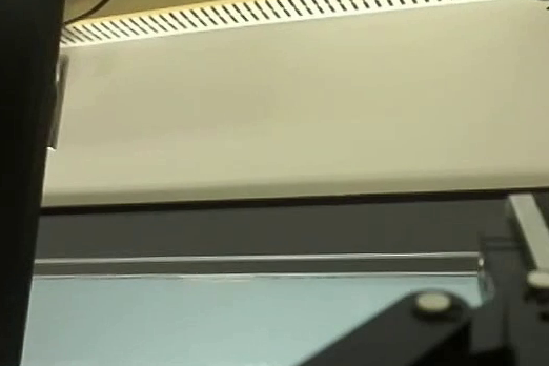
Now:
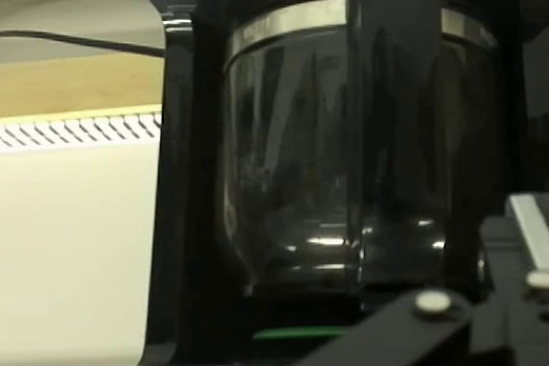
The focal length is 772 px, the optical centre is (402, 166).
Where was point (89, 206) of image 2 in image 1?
[420, 57]
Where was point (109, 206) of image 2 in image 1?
[437, 57]
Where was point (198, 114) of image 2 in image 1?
out of view
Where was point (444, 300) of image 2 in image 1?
on the gripper
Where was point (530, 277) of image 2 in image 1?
on the gripper
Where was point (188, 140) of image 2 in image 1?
out of view
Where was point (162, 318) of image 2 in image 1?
out of view
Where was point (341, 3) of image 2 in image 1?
out of view
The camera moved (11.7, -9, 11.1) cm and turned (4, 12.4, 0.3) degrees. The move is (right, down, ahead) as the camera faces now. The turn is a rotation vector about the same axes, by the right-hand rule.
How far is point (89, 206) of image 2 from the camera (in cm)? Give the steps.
Match in image 1: (420, 57)
Lens distortion: small
With the camera's turn undone = (420, 57) rotated by (-4, -12.4, -0.3) degrees = (251, 111)
Disparity in x = 251 − 89 = 162 px
Pixels from centre = 251 − 402 = -151 px
Depth = (focal length × move right − pixels from centre × move ahead) / disparity = (772 × 11.7 − (-151) × 11.1) / 162 = (9032.4 − (-1676.1)) / 162 = 10708.5 / 162 = 66.1 cm
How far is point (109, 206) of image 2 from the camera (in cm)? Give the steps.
Match in image 1: (437, 57)
Lens distortion: small
With the camera's turn undone = (437, 57) rotated by (-4, -12.4, -0.3) degrees = (268, 111)
Disparity in x = 268 − 109 = 159 px
Pixels from centre = 268 − 402 = -134 px
Depth = (focal length × move right − pixels from centre × move ahead) / disparity = (772 × 11.7 − (-134) × 11.1) / 159 = (9032.4 − (-1487.4)) / 159 = 10519.8 / 159 = 66.2 cm
